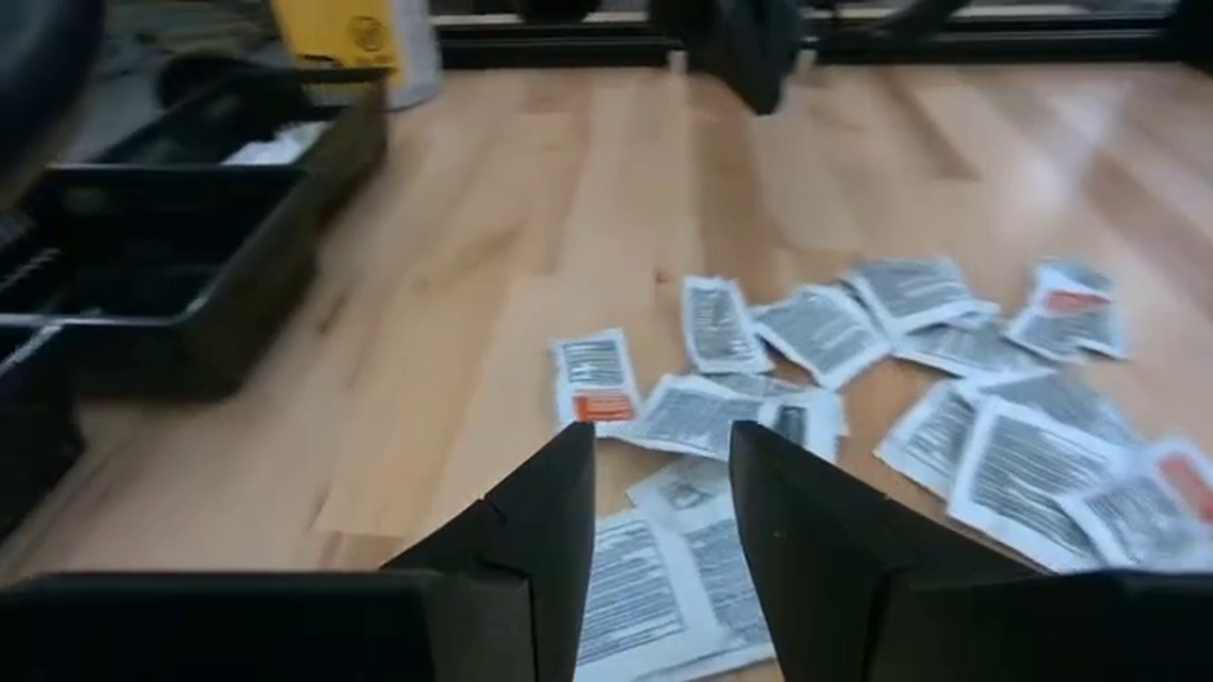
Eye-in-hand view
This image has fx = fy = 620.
### How much is the width of the thin white packet at (726, 351)?
30mm

### The thin white packet at (726, 351) vs the black slotted bin at (158, 258), which is nearer the lens?
the thin white packet

